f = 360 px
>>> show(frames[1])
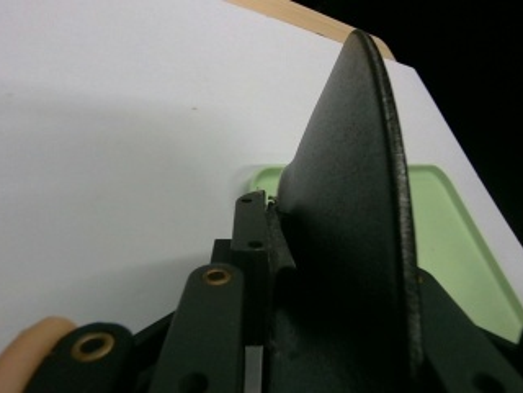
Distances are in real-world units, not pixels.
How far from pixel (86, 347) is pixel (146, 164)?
Pixel (146, 164) and pixel (86, 347) sit about 20.5 cm from each other.
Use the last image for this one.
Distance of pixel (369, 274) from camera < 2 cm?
nope
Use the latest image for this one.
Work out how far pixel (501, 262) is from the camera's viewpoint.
The camera is separated from pixel (501, 262) by 52.7 cm.
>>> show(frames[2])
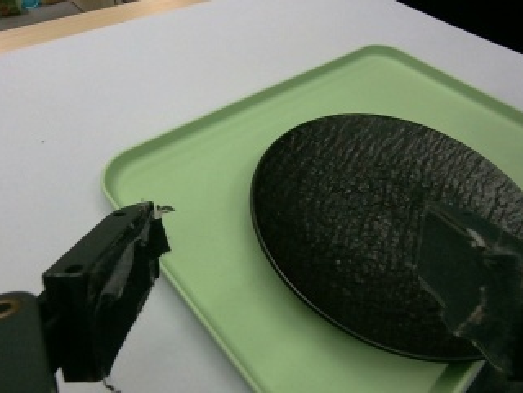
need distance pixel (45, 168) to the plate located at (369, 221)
The straight-line distance between pixel (45, 168) and the plate located at (369, 221) is 25.5 cm.
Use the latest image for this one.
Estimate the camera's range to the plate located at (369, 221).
The distance from the camera to the plate located at (369, 221) comes out to 25.9 cm.
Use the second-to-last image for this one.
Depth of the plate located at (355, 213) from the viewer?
The plate located at (355, 213) appears at a camera distance of 6.7 cm.
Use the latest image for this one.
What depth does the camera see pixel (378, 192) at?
Pixel (378, 192) lies at roughly 27.9 cm from the camera.
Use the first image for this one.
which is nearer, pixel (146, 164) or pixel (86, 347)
Of pixel (146, 164) and pixel (86, 347), the shallower in depth is pixel (86, 347).
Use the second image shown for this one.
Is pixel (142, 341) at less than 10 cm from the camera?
nope
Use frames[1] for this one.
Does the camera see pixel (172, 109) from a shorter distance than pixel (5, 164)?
nope
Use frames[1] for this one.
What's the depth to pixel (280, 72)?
Seen from the camera, pixel (280, 72) lies at a depth of 41.0 cm.
